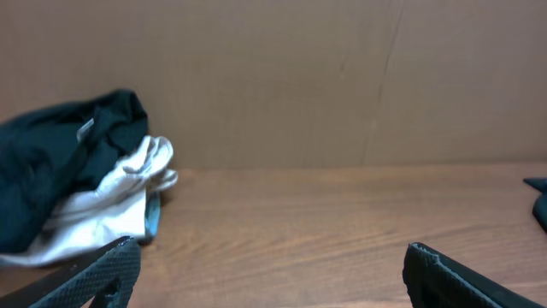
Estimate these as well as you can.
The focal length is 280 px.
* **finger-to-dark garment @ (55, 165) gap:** 331 mm.
